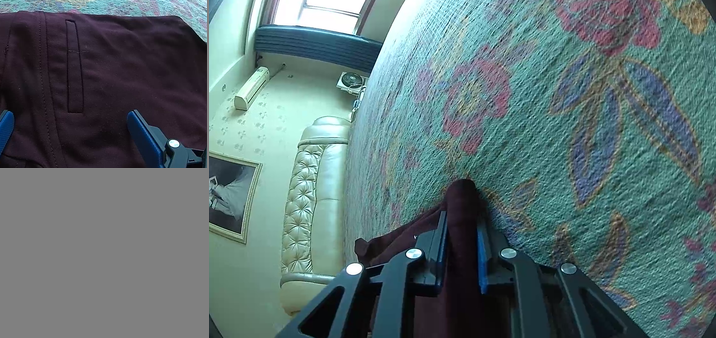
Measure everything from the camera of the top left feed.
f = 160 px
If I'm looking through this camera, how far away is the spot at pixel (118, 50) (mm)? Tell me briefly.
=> The spot at pixel (118, 50) is at a depth of 162 mm.
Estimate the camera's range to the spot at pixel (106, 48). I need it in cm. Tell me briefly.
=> The distance from the camera to the spot at pixel (106, 48) is 15.8 cm.
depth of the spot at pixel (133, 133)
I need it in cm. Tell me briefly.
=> From the lens, the spot at pixel (133, 133) is about 10.6 cm away.
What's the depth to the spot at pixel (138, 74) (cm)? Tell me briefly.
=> In this image, the depth of the spot at pixel (138, 74) is roughly 15.6 cm.
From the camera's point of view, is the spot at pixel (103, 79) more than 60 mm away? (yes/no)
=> Yes.
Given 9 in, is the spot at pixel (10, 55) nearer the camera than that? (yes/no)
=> Yes.
